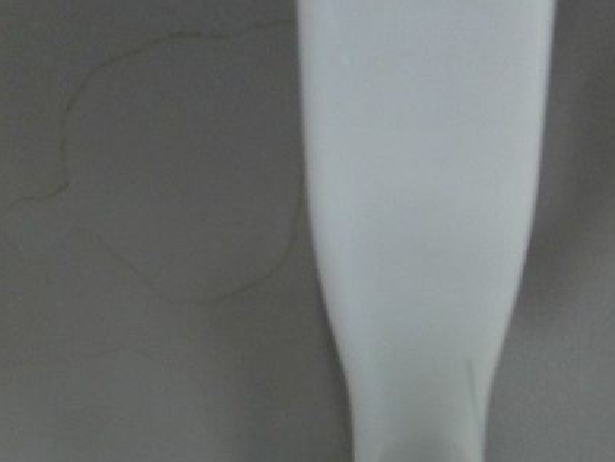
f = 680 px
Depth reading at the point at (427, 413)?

15.6 cm

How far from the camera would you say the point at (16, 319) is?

19.5 cm

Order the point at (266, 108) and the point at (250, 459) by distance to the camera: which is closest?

the point at (266, 108)

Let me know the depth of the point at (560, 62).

15.7 cm

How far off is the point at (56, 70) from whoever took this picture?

16.9 cm

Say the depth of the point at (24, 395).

20.4 cm

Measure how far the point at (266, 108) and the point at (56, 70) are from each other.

5.1 cm

